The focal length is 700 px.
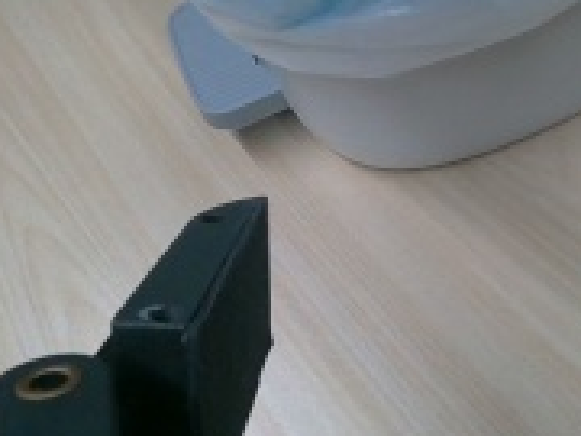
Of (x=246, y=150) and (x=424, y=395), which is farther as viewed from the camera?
(x=246, y=150)

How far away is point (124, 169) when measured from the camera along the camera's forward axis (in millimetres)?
296

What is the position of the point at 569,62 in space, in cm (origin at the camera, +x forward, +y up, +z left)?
(21.2, 4.9, -8.9)

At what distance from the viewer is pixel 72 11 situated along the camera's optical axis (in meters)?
0.357

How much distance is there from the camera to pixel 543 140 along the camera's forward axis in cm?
24.2

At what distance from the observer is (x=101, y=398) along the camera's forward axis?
0.066 m

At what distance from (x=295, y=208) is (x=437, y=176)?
0.054 meters

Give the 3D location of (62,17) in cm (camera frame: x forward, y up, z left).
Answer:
(35.8, 9.9, 11.0)

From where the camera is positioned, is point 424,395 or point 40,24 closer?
point 424,395

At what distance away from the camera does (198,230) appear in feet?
0.313

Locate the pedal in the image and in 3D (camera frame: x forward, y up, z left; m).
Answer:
(224, 79), at (0.264, 0.052, 0.024)

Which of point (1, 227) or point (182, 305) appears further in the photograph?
point (1, 227)

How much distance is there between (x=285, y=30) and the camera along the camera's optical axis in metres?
0.176

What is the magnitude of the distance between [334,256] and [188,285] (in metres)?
0.168

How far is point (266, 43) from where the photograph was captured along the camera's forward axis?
0.623ft

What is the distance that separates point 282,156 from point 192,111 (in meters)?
0.050

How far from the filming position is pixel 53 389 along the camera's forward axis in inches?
2.75

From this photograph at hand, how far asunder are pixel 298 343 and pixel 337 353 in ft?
0.045
